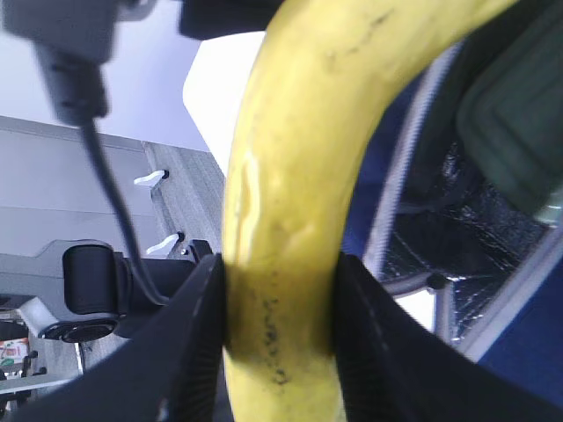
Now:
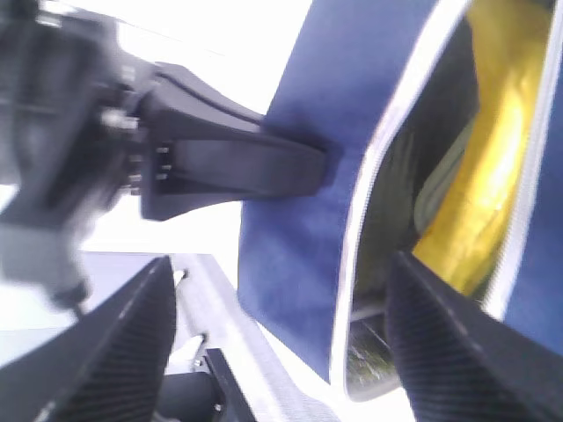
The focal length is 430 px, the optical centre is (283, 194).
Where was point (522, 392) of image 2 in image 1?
on the gripper
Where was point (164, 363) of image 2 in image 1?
on the gripper
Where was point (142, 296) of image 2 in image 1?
on the gripper
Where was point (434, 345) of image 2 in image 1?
on the gripper
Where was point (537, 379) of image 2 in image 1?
on the gripper
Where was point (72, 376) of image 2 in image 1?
on the gripper
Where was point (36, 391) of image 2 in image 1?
on the gripper
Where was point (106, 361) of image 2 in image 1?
on the gripper
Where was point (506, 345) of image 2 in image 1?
on the gripper
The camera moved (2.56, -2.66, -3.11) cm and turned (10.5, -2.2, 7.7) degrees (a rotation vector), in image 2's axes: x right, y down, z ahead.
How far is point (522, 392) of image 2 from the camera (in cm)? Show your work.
Match in image 1: it moves with the camera, so can't triangulate
Depth ≈ 6.1 cm
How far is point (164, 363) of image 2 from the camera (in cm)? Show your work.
Match in image 1: it moves with the camera, so can't triangulate
Depth ≈ 11.0 cm
